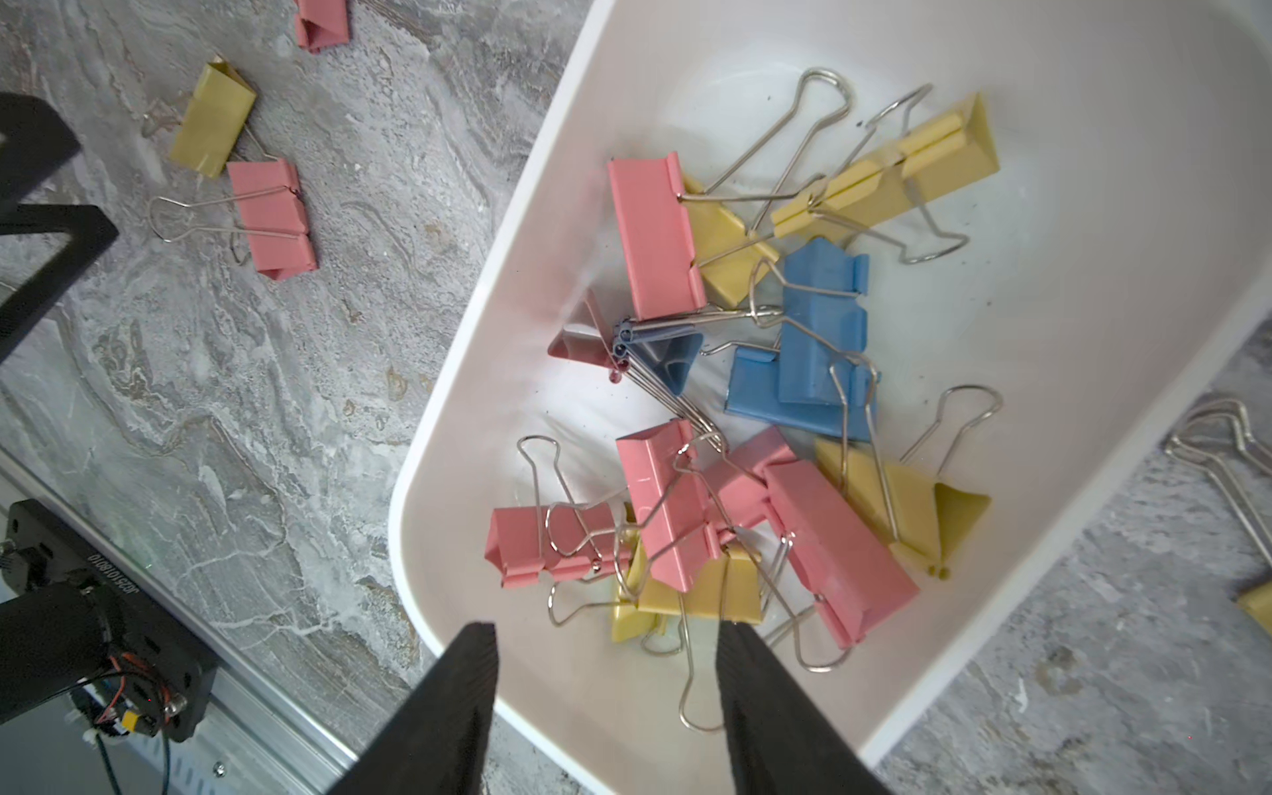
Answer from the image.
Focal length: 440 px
The horizontal direction the yellow binder clip at x=938, y=511 must move in the image to reach the pink clip at x=646, y=183 is left.
In image terms, the vertical direction the pink clip at x=646, y=183 must move to reach the yellow binder clip at x=938, y=511 is down.
